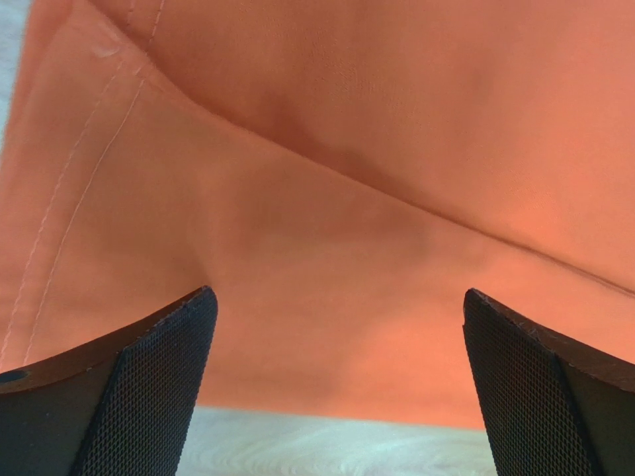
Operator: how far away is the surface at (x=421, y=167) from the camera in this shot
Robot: 160 mm
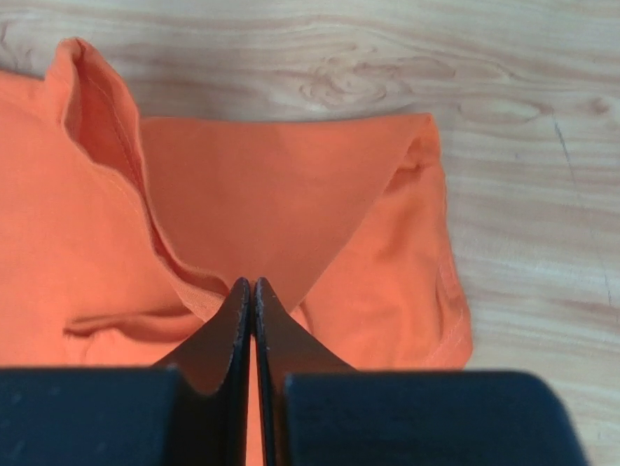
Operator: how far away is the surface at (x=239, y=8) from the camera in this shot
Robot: 238 mm
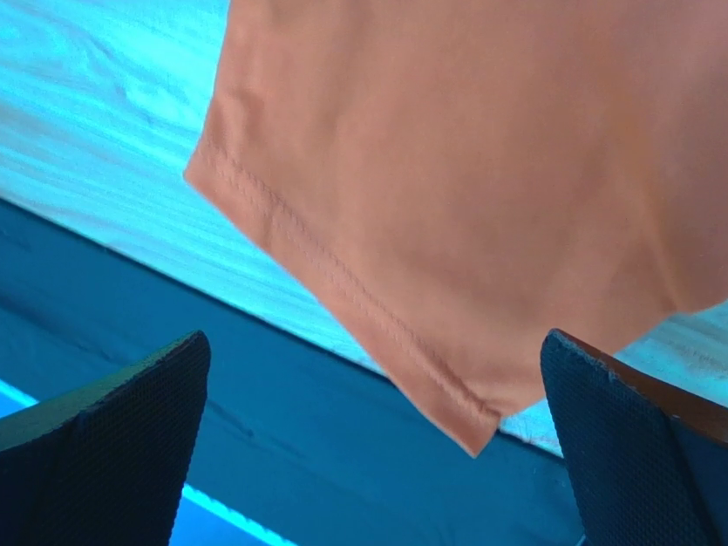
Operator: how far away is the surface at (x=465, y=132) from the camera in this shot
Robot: 174 mm
